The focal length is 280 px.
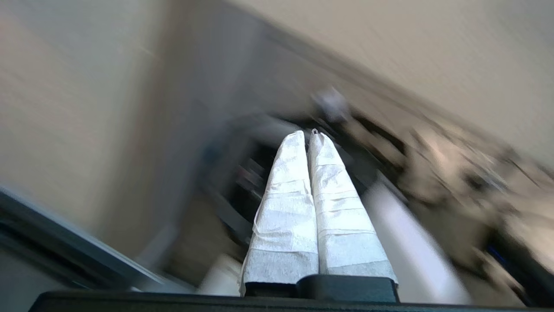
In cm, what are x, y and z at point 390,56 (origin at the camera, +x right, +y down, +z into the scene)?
(12.2, -10.9, 30.4)

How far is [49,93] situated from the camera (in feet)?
1.12

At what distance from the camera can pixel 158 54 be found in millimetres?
333

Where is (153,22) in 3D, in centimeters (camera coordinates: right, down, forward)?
(-14.4, -15.4, 31.7)

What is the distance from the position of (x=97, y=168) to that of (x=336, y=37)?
0.35 metres

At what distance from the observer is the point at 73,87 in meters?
0.34

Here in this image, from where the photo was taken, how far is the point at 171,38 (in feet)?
1.07

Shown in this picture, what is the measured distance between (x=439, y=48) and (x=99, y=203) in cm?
47.4

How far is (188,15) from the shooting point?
12.31 inches

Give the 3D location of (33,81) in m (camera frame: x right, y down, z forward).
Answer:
(-0.301, -0.092, 0.337)

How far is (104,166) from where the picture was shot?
0.37 metres

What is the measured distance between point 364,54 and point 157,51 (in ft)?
0.79

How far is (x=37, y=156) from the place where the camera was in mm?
369

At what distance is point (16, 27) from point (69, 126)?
0.396ft

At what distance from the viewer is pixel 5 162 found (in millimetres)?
375

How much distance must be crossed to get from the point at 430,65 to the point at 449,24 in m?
0.04

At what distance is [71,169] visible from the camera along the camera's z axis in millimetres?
372

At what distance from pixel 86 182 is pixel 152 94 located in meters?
0.16
